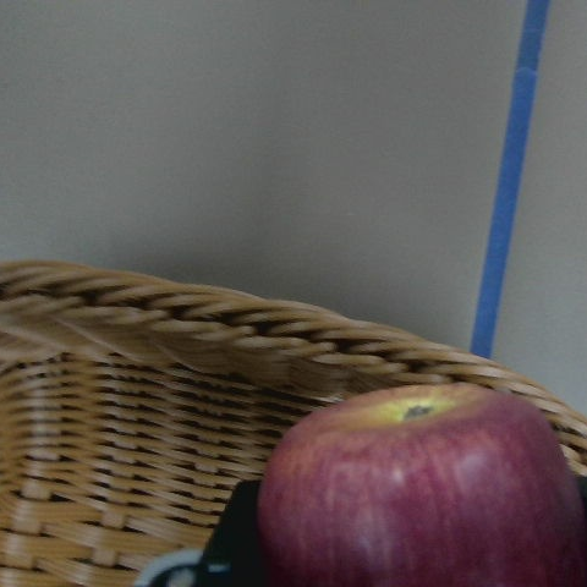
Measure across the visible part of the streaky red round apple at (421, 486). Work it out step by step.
Physical size ≈ 7.7 cm
Endpoints: (261, 486), (576, 486)
Apparent size = 576 − 261 = 315 px
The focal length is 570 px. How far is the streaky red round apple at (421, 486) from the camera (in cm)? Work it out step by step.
Depth = focal length × physical size ÷ apparent size = 570 × 7.7 ÷ 315 = 13.9 cm
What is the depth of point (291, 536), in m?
0.130
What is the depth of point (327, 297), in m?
0.247
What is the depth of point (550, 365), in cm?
25.5
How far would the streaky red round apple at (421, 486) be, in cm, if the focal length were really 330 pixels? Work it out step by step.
Depth = focal length × physical size ÷ apparent size = 330 × 7.7 ÷ 315 = 8.1 cm
